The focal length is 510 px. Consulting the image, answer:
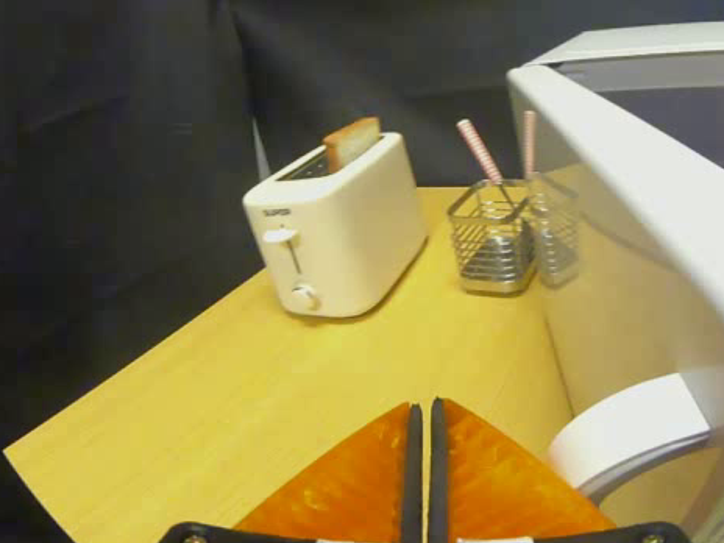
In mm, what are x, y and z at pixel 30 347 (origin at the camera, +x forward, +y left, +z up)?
(712, 552, -163)

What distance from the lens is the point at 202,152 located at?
2.935 feet

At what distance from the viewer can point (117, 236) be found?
2.649 ft

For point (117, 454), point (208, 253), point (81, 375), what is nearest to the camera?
point (117, 454)

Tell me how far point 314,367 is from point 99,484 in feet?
0.818

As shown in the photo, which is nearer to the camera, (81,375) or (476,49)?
(476,49)

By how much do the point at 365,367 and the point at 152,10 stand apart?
78.7 centimetres

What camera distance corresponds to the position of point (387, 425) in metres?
0.133

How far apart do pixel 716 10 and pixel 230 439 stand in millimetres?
773

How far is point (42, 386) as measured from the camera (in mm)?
733

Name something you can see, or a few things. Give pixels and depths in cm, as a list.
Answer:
- cloth-backed wooden table (291,389): 45.2 cm

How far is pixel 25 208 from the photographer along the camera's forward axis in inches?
26.71

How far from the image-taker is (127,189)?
803 mm

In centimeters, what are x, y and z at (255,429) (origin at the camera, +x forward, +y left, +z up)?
(41.1, 9.3, -15.5)

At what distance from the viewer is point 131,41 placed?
741mm

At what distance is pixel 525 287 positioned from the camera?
0.485 m

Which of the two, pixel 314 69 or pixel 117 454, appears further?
pixel 314 69

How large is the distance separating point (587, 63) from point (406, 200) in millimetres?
302
